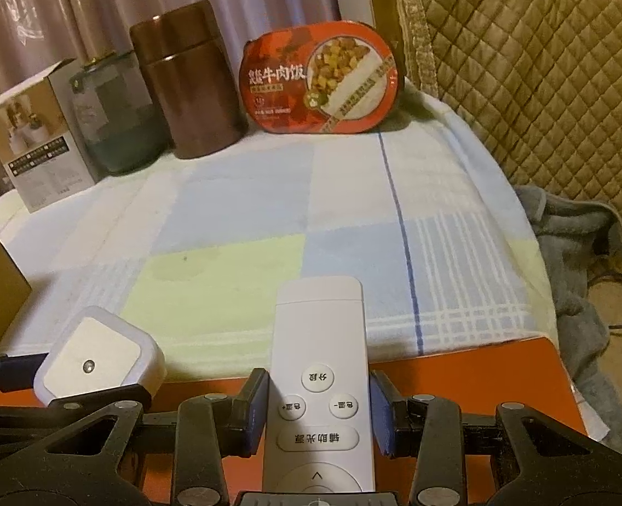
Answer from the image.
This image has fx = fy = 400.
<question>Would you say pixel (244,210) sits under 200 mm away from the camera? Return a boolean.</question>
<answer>False</answer>
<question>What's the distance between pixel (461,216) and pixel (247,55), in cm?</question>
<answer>34 cm.</answer>
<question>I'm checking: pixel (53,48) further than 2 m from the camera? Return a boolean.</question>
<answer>False</answer>
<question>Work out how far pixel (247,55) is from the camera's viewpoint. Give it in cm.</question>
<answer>47 cm.</answer>
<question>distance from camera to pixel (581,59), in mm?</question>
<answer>439 mm.</answer>
